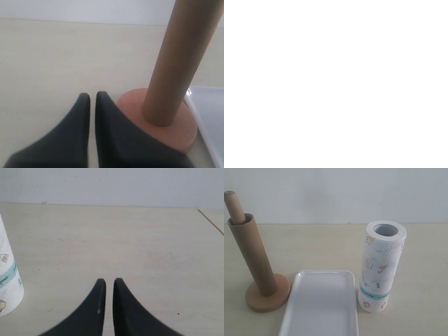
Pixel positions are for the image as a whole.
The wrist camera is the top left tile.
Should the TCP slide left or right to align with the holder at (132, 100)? With respect to the fingers, the holder at (132, 100) is located on the right.
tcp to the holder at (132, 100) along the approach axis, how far Only counting the approach direction, the holder at (132, 100) is forward of the fingertip plane by 19.7 centimeters.
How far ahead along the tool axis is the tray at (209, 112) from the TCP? The approach depth from the fingertips to the tray at (209, 112) is about 20.0 centimeters.
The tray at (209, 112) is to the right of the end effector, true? yep
